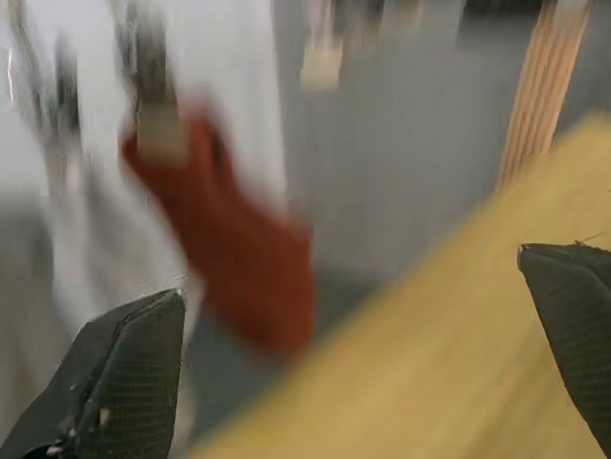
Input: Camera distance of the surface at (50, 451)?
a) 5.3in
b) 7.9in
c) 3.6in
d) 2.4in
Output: d)
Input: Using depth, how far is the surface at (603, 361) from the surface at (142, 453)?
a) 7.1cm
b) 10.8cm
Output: a)
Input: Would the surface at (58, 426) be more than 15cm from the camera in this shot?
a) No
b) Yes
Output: a)
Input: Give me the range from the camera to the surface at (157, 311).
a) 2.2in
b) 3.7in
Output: b)
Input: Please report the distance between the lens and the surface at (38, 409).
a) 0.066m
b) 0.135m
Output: a)
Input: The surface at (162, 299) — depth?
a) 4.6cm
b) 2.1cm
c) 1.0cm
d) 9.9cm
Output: d)
